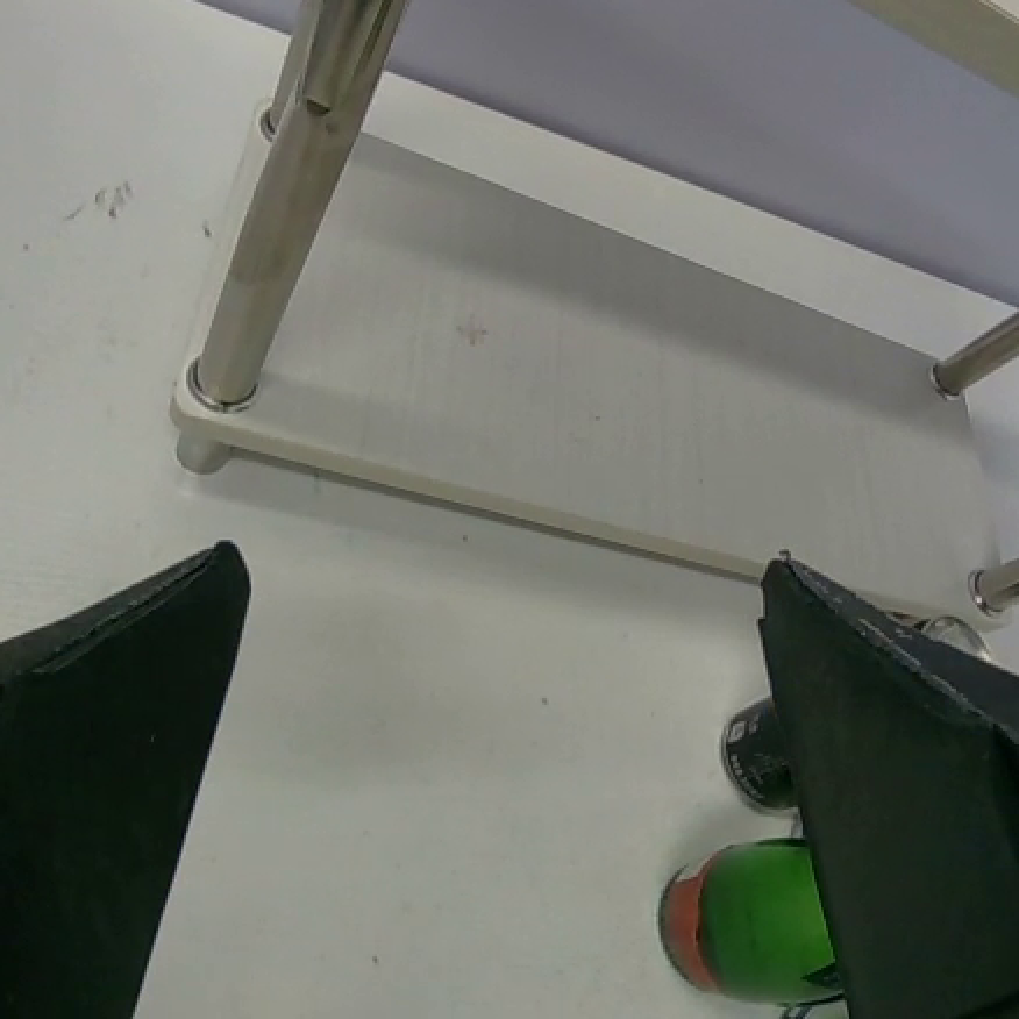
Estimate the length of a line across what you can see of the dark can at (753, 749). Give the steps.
Actual span ≈ 5.4 cm
Edges: (746, 710), (765, 810)
Span in the image = √((765 − 746)² + (810 − 710)²) = 102 px
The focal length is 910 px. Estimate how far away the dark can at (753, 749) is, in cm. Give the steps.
Depth = focal length × actual span ÷ span in the image = 910 × 5.4 ÷ 102 = 48.2 cm
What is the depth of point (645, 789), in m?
0.47
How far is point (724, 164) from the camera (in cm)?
70.6
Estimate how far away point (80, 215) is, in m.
0.47
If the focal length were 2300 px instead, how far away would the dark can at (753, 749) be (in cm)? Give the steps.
Depth = focal length × actual span ÷ span in the image = 2300 × 5.4 ÷ 102 = 121.8 cm
